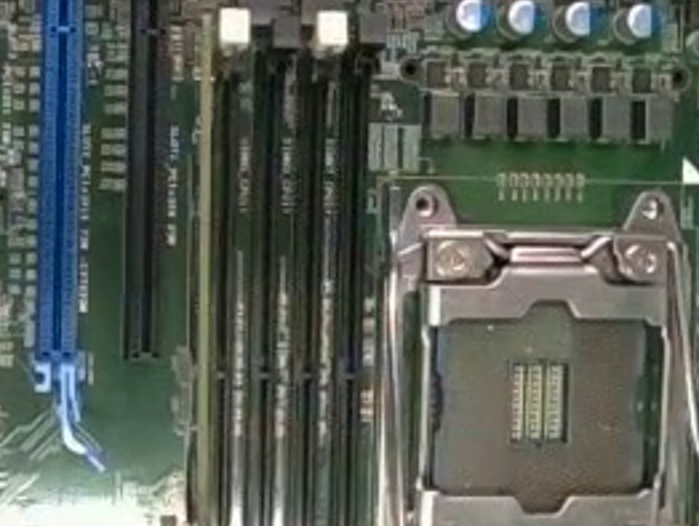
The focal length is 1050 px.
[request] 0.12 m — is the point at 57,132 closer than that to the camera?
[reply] No.
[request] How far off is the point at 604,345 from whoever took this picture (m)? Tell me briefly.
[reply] Around 0.272 m.
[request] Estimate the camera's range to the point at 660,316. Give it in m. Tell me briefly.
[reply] Its depth is about 0.269 m.
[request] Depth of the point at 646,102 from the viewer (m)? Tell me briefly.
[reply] It's 0.265 m away.
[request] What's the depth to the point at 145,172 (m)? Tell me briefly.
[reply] 0.240 m from the camera.
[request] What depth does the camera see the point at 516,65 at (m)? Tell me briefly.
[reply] 0.262 m.
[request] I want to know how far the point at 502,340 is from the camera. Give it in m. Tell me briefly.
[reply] Maybe 0.265 m.
